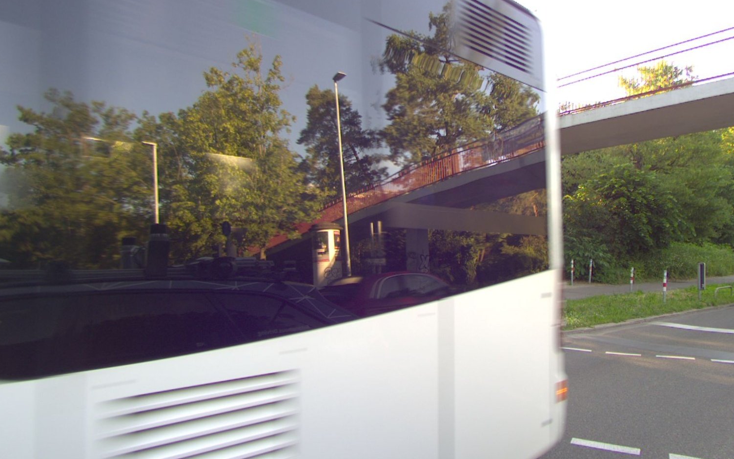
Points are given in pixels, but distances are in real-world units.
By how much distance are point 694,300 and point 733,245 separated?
76.3ft

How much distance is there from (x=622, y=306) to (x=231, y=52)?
12012 mm

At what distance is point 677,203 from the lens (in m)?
20.2

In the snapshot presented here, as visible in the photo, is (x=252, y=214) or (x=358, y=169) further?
(x=358, y=169)

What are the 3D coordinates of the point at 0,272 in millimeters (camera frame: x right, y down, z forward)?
(-870, 100, 1214)

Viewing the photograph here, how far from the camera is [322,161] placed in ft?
5.85

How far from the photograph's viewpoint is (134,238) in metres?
1.49

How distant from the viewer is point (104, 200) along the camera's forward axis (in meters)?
1.34

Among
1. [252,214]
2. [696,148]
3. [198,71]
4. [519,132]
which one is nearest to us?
[198,71]

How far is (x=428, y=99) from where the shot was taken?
6.71 feet

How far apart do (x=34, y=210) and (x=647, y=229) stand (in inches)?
901

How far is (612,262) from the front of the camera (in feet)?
64.8

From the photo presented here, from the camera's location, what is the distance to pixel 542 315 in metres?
9.46

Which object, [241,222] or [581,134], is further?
[581,134]

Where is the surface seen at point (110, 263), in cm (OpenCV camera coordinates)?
(-68, 9, 134)

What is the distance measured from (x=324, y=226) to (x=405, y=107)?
2.14ft

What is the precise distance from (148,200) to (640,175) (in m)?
23.2

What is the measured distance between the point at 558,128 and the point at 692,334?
7.66 metres

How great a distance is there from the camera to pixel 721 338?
7776 mm

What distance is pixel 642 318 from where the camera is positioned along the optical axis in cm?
1017

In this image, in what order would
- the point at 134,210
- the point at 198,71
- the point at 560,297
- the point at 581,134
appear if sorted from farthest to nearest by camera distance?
the point at 560,297 > the point at 581,134 > the point at 198,71 > the point at 134,210

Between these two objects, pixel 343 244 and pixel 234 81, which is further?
pixel 343 244

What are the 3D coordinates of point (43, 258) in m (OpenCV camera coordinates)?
(-0.81, 0.07, 1.27)
